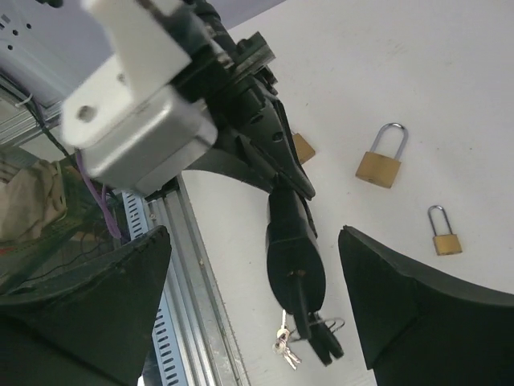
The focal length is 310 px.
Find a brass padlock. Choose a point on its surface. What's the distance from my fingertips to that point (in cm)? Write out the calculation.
Where the fingertips would meet: pixel (255, 232), depth ≈ 14.9 cm
Brass padlock: pixel (377, 169), depth ≈ 48.9 cm
Ahead = object depth - fingertip depth = 48.9 - 14.9 = 34.0 cm
Right of the fingertips ≈ 18.9 cm
Down from the fingertips ≈ -5.8 cm
Straight-line distance = √(ahead² + right² + down²) = √(34.0² + 18.9² + (-5.8)²) = 39.3 cm
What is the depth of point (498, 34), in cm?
54.4
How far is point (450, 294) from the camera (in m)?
0.071
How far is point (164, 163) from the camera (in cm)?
10.8
